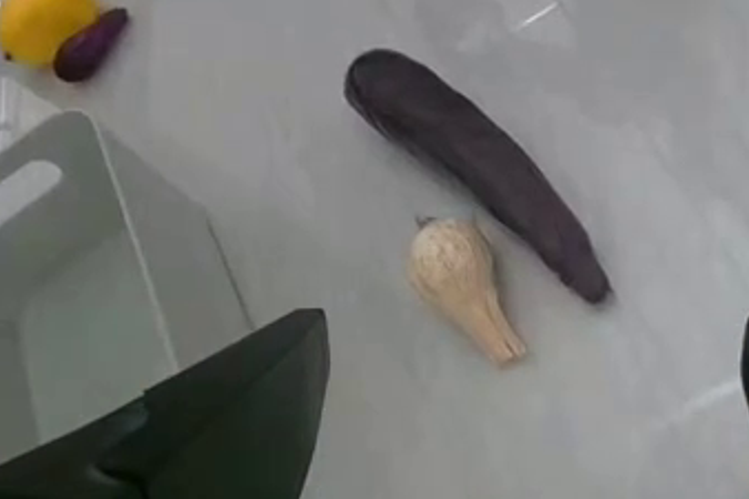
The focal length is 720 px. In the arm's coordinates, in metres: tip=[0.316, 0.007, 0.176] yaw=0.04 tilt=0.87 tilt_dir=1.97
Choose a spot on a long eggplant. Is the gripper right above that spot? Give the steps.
Long eggplant: at (473, 167)
Spot straight below the gripper: (699, 461)
Error right in the image ≈ -0.074 m
Error up in the image ≈ 0.120 m
Image right, in the arm's axes = (cos(yaw), sin(yaw)) = (cos(0.04), sin(0.04)) = (0.999, 0.040)
Image up, in the arm's axes = (-sin(yaw), cos(yaw)) = (-0.040, 0.999)
Move = error right * image right + error up * image up = -0.074 * (0.999, 0.040) + 0.120 * (-0.040, 0.999) = (-0.079, 0.117) m
Goal = tip + move = (0.316, 0.007) + (-0.079, 0.117) = (0.237, 0.124) m
Distance to move = sqrt((-0.079)^2 + 0.117^2) = 0.141 m
Lined up (within 0.02 m)? 0.141 >= 0.02, so no
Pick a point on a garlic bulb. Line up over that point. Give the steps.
Garlic bulb: at (468, 287)
Spot straight below the gripper: (699, 461)
Error right in the image ≈ -0.078 m
Error up in the image ≈ 0.067 m
Image right, in the arm's axes = (cos(yaw), sin(yaw)) = (cos(0.04), sin(0.04)) = (0.999, 0.040)
Image up, in the arm's axes = (-sin(yaw), cos(yaw)) = (-0.040, 0.999)
Move = error right * image right + error up * image up = -0.078 * (0.999, 0.040) + 0.067 * (-0.040, 0.999) = (-0.081, 0.064) m
Goal = tip + move = (0.316, 0.007) + (-0.081, 0.064) = (0.235, 0.071) m
Distance to move = sqrt((-0.081)^2 + 0.064^2) = 0.103 m
Lined up before moving (within 0.02 m)? 0.103 >= 0.02, so no
